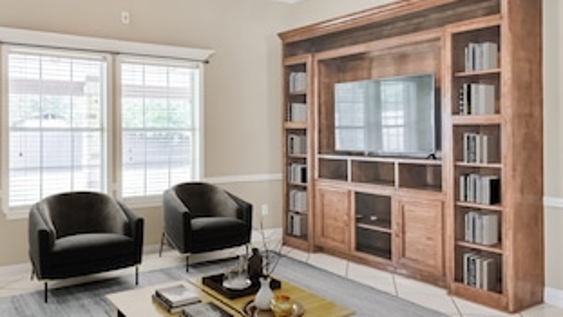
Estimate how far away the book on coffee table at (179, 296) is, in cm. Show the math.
Endpoints: (154, 303), (196, 290)
True size ≈ 26.4 cm
Size in the image = √((196 − 154)² + (303 − 290)²) = 44 px
Focal length ≈ 490 px
Depth = focal length × true size ÷ size in the image = 490 × 26.4 ÷ 44 = 294.0 cm
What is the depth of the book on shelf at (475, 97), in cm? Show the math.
Endpoints: (458, 99), (497, 99)
True size ≈ 31.6 cm
Size in the image = 497 − 458 = 39 px
Depth = focal length × true size ÷ size in the image = 490 × 31.6 ÷ 39 = 397.0 cm
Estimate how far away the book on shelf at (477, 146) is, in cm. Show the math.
Endpoints: (460, 147), (498, 147)
True size ≈ 30.7 cm
Size in the image = 498 − 460 = 38 px
Depth = focal length × true size ÷ size in the image = 490 × 30.7 ÷ 38 = 395.9 cm
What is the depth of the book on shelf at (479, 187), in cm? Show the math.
Endpoints: (458, 189), (500, 189)
True size ≈ 34.2 cm
Size in the image = 500 − 458 = 42 px
Depth = focal length × true size ÷ size in the image = 490 × 34.2 ÷ 42 = 399.0 cm
